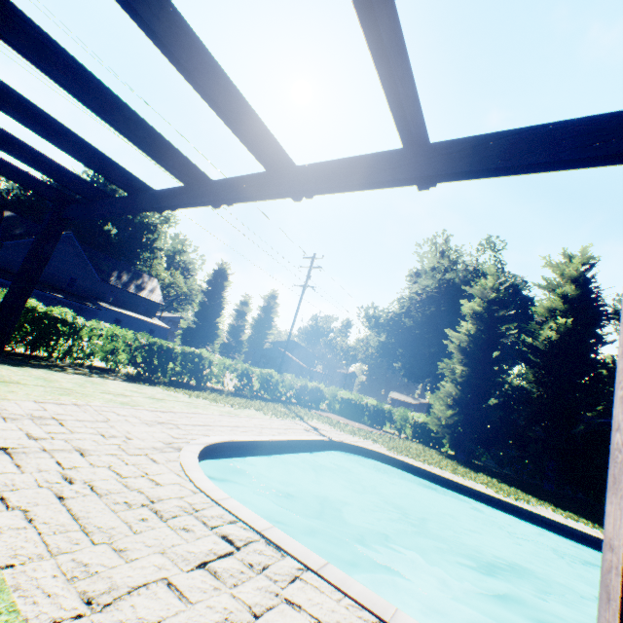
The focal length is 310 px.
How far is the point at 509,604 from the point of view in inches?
369

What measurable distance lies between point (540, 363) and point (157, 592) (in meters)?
22.4

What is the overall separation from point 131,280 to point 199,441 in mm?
50663

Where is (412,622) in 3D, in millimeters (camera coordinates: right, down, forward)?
(982, 3030, 3035)

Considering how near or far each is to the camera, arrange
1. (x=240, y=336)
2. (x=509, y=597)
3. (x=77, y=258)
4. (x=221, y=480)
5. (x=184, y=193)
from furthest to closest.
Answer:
(x=240, y=336), (x=77, y=258), (x=509, y=597), (x=221, y=480), (x=184, y=193)

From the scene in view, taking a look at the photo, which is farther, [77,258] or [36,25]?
[77,258]

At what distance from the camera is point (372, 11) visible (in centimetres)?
91

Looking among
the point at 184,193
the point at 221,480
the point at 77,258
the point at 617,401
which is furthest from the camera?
the point at 77,258

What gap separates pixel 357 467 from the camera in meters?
12.7

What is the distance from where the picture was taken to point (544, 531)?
9781mm

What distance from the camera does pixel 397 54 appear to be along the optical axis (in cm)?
107

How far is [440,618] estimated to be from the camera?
7.91 meters

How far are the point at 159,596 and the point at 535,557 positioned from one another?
12152 mm

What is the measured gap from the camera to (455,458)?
1814cm

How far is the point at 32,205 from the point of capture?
49531 millimetres

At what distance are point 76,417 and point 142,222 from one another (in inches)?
2709

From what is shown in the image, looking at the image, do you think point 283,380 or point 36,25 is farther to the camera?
point 283,380

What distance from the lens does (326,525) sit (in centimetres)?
1184

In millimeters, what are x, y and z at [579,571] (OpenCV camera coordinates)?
(7876, 7648, 9148)

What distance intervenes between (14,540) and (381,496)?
1230 centimetres

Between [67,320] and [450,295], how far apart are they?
3961cm

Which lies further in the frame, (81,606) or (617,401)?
(81,606)

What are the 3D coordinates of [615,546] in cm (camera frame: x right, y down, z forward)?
(67, 52, 68)
